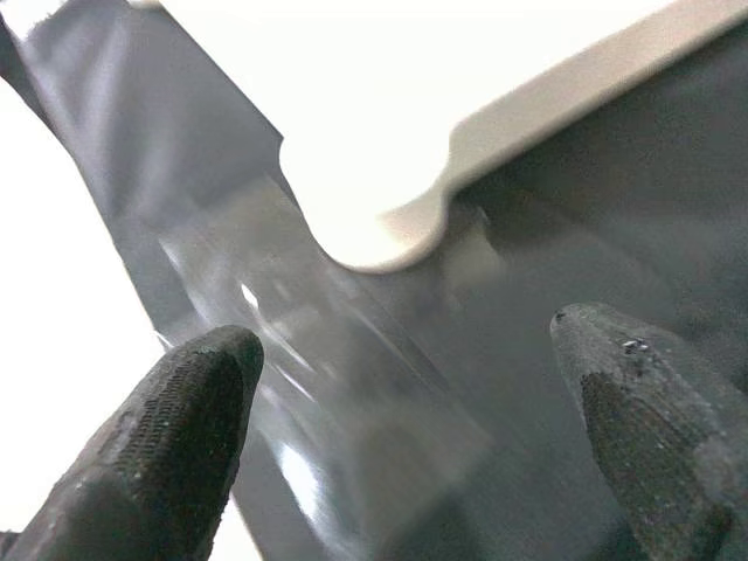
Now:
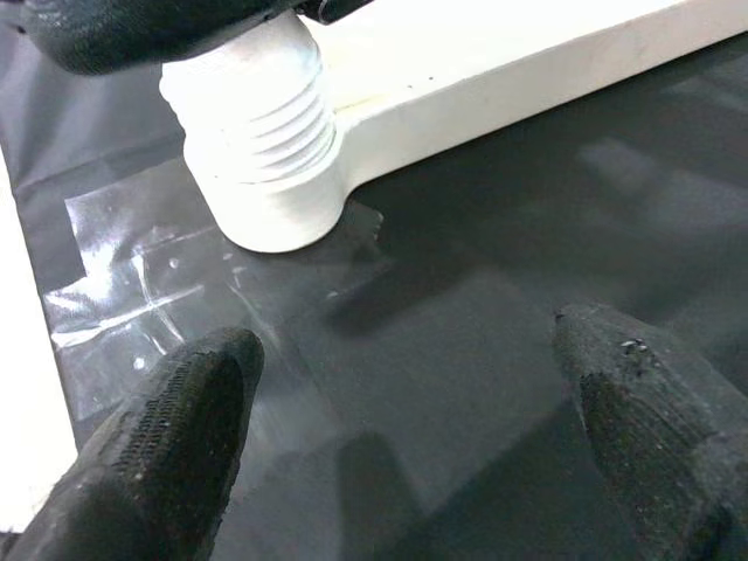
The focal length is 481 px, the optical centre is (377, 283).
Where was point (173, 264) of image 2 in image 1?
[279, 288]
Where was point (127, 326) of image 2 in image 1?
hidden
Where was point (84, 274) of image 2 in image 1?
[192, 307]
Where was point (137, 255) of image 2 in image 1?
[241, 283]
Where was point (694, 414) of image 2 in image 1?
on the gripper
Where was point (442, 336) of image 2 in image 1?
hidden
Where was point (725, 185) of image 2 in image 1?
out of view
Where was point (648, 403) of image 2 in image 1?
on the gripper
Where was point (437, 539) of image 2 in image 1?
out of view
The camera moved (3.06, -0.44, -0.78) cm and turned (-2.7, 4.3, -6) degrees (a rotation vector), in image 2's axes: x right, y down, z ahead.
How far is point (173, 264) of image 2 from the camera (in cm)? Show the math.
Same point in image 1: (279, 288)
Lens distortion: small
Without the rotation = (279, 288) rotated by (2.7, -4.3, 6) degrees = (242, 253)
Disparity in x = 242 - 173 = 69 px
Pixels from centre = 242 - 377 = -135 px
Depth = (focal length · move right - pixels from centre · move ahead) / disparity = (481 · 3.06 - (-135) · (-0.78)) / 69 = (1471.86 - 105.3) / 69 = 1366.56 / 69 = 19.8 cm
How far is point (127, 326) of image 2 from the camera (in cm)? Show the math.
Same point in image 1: hidden, so can't triangulate
Estimated depth ≈ 17.7 cm
